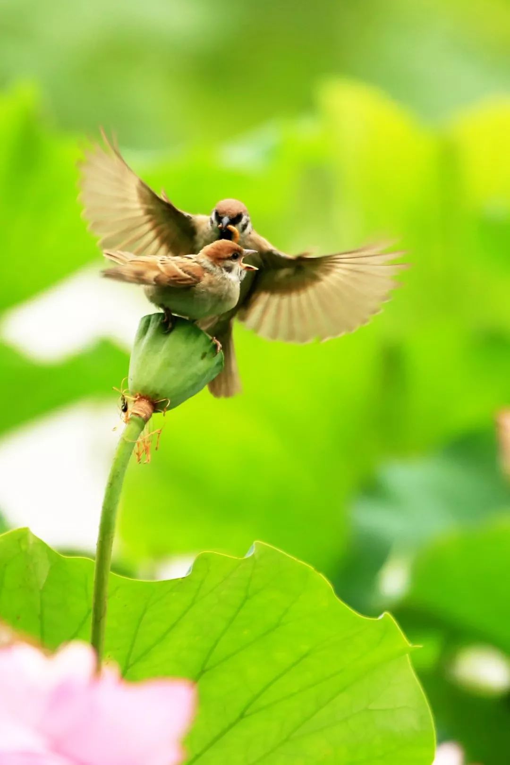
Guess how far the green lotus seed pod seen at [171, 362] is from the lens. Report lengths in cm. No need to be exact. approximately 107 cm
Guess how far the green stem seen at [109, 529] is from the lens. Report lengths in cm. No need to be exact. approximately 100 cm
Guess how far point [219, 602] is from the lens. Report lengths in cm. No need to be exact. approximately 116 cm
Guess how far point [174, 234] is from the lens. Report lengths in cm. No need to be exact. approximately 122 cm
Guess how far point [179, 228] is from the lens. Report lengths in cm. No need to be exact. approximately 122 cm
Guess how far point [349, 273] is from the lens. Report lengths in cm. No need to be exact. approximately 119 cm
